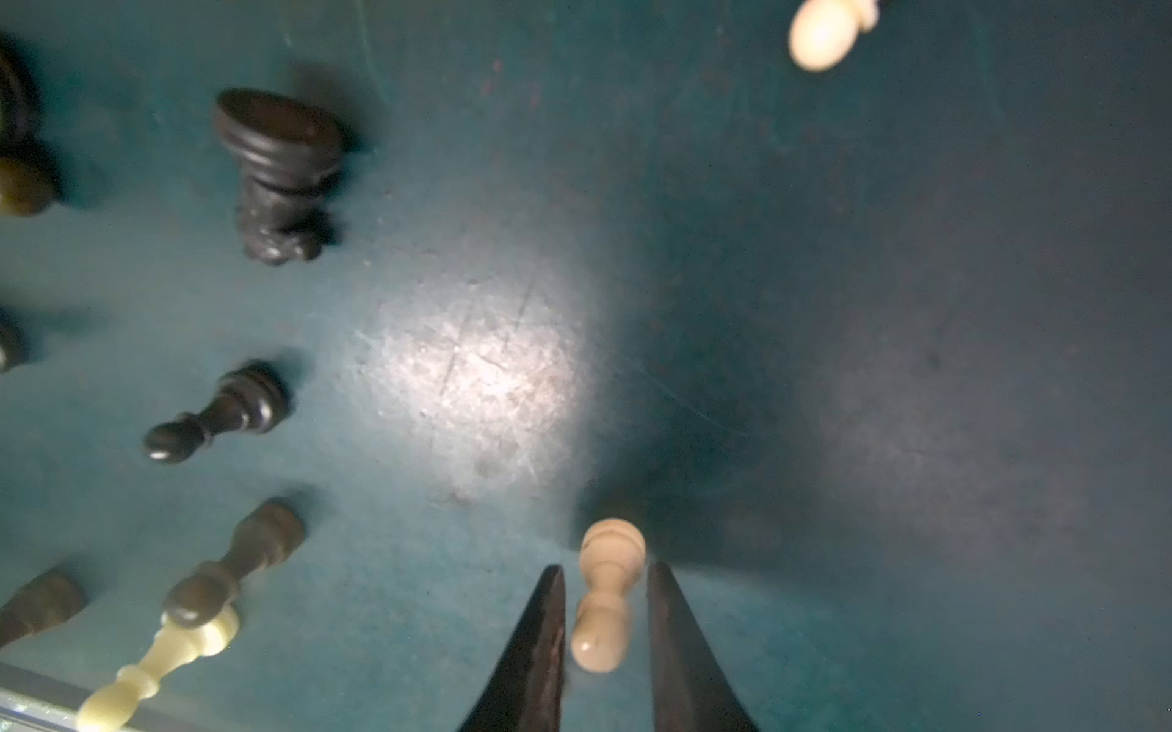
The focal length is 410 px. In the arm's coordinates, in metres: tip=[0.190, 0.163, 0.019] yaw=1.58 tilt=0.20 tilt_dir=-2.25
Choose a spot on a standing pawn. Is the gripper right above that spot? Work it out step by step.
Standing pawn: pixel (609, 588)
Where the gripper would land: (594, 594)
Error right in the image: about 0.004 m
Error up in the image: about 0.009 m
Image right, in the arm's axes = (cos(yaw), sin(yaw)) = (cos(1.58), sin(1.58)) = (-0.009, 1.000)
Image up, in the arm's axes = (-sin(yaw), cos(yaw)) = (-1.000, -0.009)
Move = error right * image right + error up * image up = 0.004 * (-0.009, 1.000) + 0.009 * (-1.000, -0.009) = (-0.009, 0.004) m
New position = tip + move = (0.190, 0.163) + (-0.009, 0.004) = (0.181, 0.167) m
Distance to move = sqrt((-0.009)^2 + 0.004^2) = 0.010 m
Lined up (within 0.02 m)? 0.010 < 0.02, so yes
